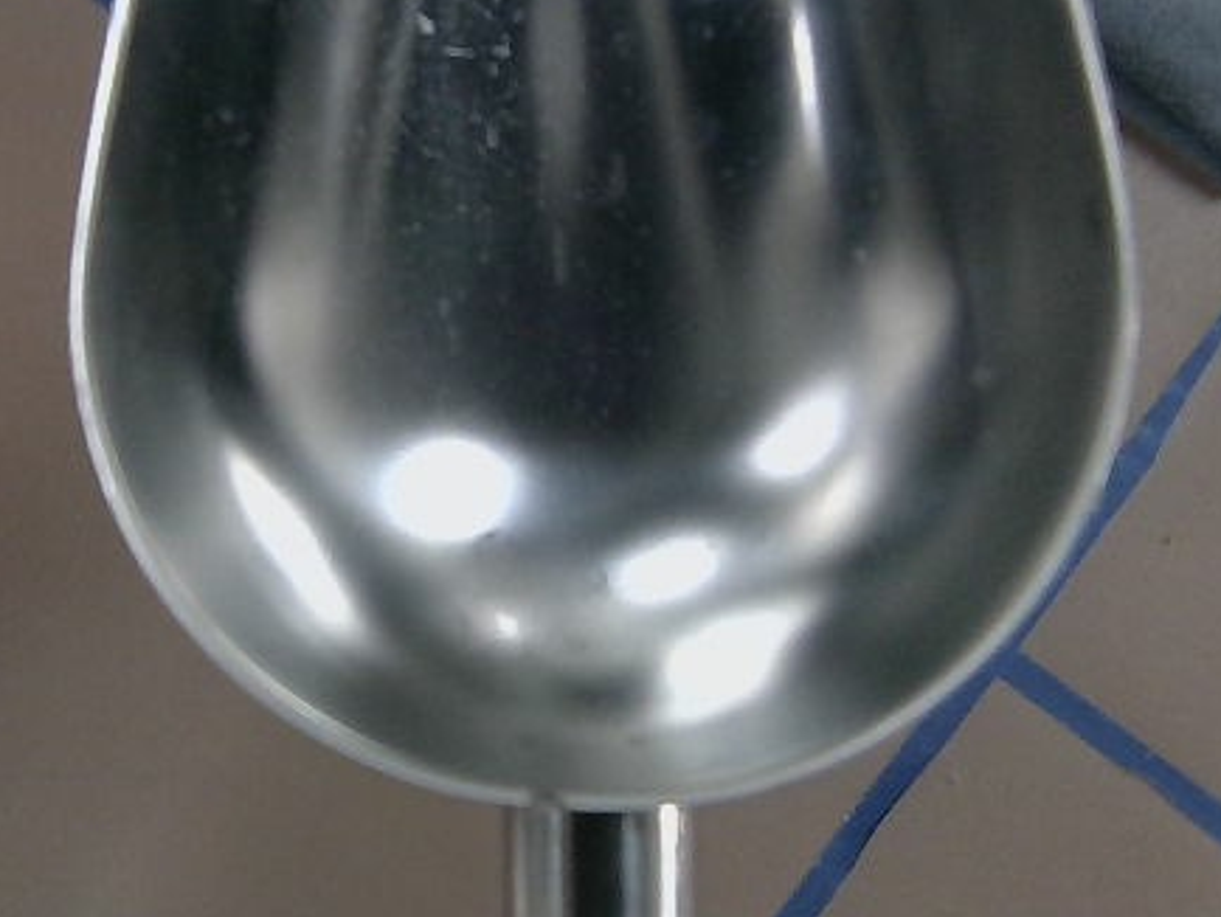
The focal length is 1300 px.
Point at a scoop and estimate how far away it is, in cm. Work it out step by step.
Position in the image: (606, 313)
Opposite edges: (85, 424), (1118, 424)
Span in pixels = 1118 - 85 = 1033 px
Physical span ~ 11.4 cm
Depth = focal length * physical span / span in pixels = 1300 * 11.4 / 1033 = 14.3 cm
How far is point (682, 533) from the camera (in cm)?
14.6
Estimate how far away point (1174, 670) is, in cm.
37.7
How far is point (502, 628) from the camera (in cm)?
14.3
